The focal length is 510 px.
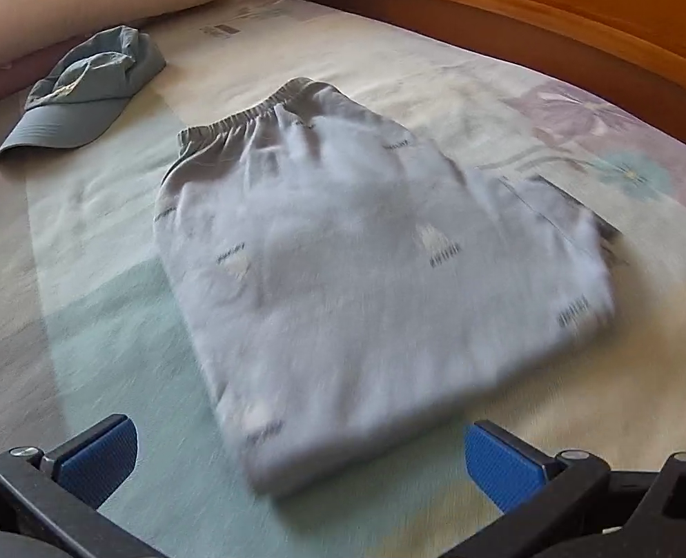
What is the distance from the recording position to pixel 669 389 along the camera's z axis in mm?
214

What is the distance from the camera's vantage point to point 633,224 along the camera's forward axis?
0.961 ft

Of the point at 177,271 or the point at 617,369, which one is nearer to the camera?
the point at 617,369

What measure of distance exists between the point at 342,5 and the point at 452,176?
533mm

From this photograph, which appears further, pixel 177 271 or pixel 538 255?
pixel 177 271

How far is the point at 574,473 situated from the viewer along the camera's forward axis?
8.2cm

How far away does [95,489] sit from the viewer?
9.8 centimetres

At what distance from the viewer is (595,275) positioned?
0.781 feet

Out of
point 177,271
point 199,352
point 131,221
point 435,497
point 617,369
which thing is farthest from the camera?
point 131,221

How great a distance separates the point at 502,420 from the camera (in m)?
0.22

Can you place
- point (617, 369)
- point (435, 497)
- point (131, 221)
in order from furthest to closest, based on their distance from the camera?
point (131, 221) > point (617, 369) > point (435, 497)

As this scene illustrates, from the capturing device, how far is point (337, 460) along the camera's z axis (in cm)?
20.4

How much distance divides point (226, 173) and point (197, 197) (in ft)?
0.10

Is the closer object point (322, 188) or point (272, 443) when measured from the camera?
point (272, 443)

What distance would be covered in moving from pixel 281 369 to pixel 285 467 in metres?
0.05

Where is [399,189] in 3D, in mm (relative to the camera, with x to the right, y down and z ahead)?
(35, -55, 312)

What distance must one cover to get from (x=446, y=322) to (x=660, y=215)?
0.611 ft

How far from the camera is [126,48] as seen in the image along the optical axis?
1.829 ft

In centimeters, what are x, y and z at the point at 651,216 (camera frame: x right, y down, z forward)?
(20.7, -4.4, 29.7)

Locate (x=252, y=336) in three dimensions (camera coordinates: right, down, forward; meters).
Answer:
(-0.045, 0.029, 0.253)

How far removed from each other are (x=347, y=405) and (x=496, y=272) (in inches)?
4.16

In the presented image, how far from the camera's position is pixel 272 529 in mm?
196

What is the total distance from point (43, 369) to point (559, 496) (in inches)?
11.55
